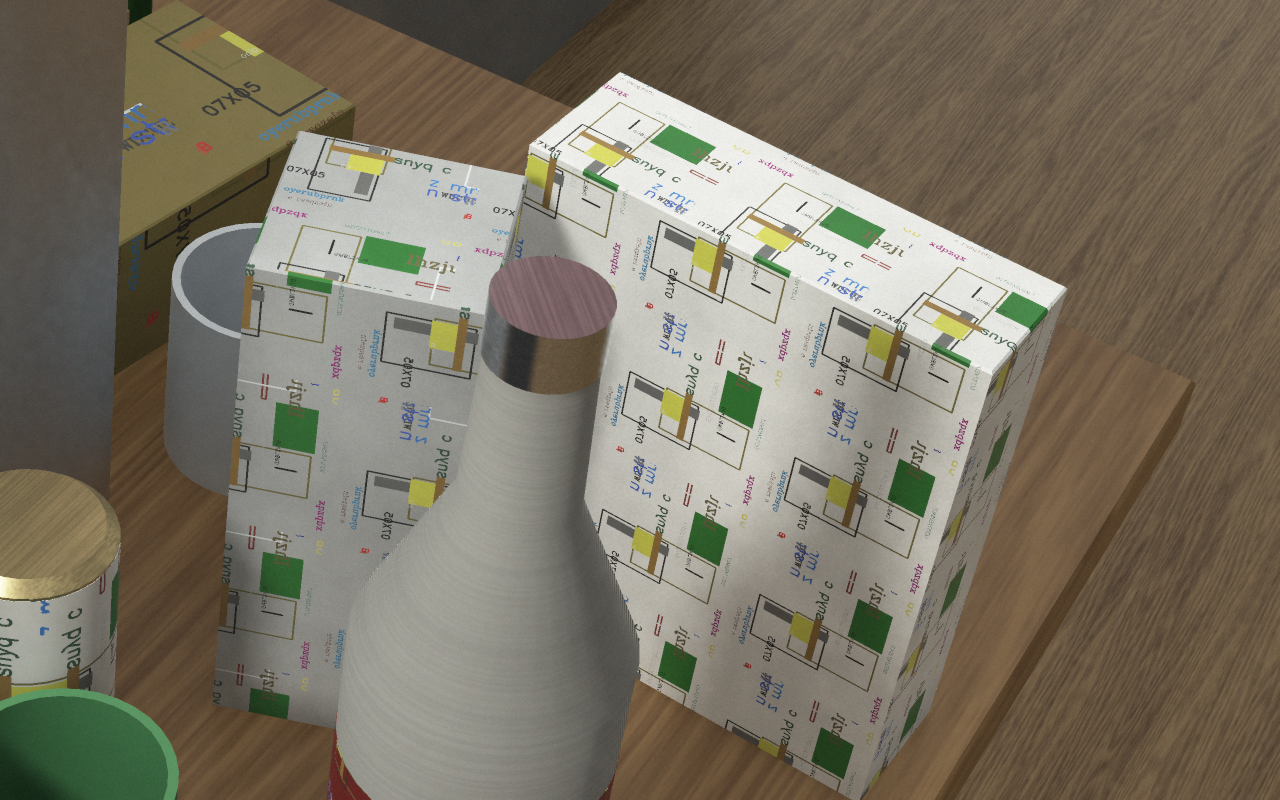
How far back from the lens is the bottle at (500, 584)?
About 67.7 cm
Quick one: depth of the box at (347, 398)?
About 83.7 cm
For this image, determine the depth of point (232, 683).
About 92.4 cm
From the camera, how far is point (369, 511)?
About 86.6 cm
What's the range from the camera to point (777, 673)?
About 93.1 cm
